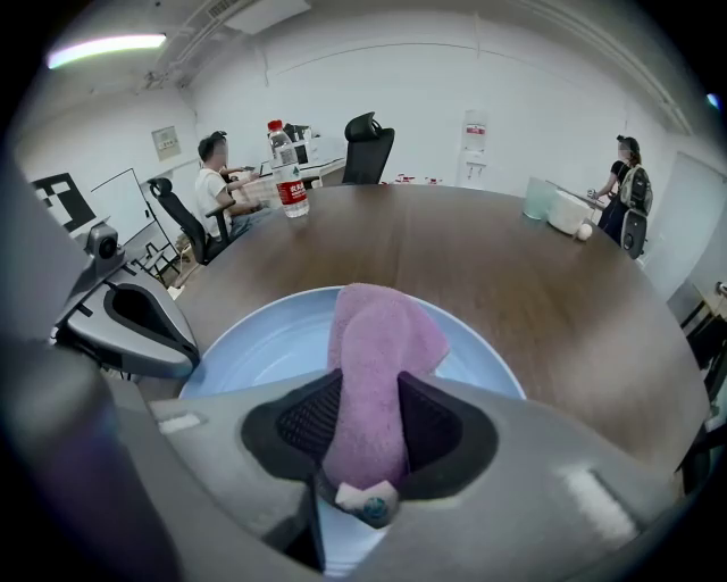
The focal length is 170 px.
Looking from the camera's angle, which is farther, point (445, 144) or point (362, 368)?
point (445, 144)

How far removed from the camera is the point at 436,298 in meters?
0.18

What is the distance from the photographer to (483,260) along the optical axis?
224mm

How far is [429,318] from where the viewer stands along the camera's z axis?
0.12 metres

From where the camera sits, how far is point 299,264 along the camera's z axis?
0.25 metres

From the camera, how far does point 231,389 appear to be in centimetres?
11.1

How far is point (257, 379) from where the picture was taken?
4.81 inches

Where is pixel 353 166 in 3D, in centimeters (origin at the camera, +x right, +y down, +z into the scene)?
(-9.2, -88.8, 112.4)

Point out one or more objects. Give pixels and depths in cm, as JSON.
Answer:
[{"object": "pink cloth", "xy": [382, 342], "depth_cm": 10.6}]

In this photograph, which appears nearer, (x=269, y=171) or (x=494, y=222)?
(x=494, y=222)

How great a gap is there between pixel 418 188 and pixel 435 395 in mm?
611

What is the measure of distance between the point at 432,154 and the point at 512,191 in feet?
3.97

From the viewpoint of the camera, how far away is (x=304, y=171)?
1274 millimetres

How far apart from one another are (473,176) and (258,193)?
255.4 centimetres

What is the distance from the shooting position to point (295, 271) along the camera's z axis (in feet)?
0.79

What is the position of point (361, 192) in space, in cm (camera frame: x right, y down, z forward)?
(-1.4, -29.9, 50.9)

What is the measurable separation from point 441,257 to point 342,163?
2.04m

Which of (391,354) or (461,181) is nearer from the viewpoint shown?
(391,354)
